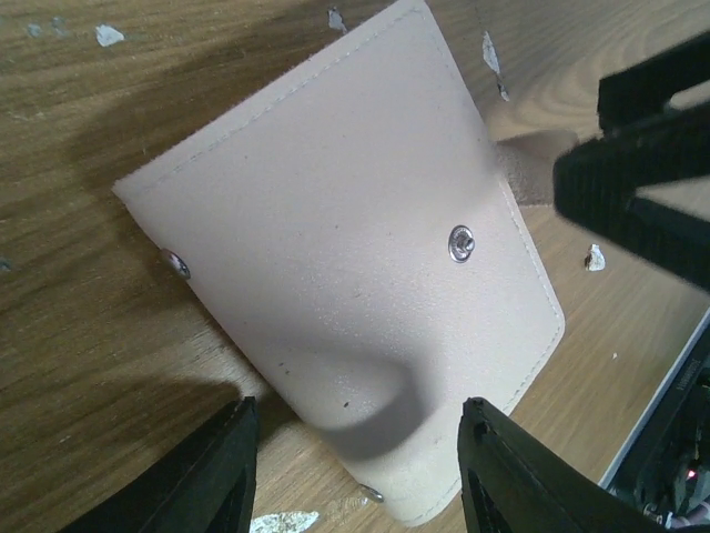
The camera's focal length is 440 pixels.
range to point (564,146) ... 10.7 cm
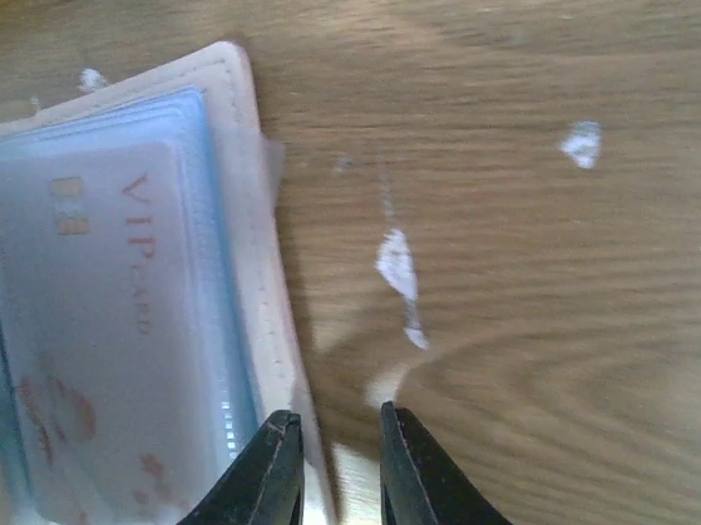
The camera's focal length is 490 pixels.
range to point (251,197) ... 9.6 cm
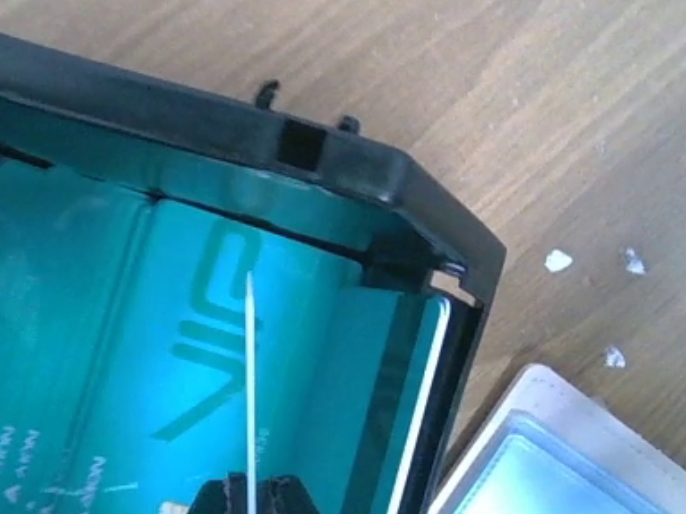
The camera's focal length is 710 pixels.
range to point (565,145) ... 20.3 cm
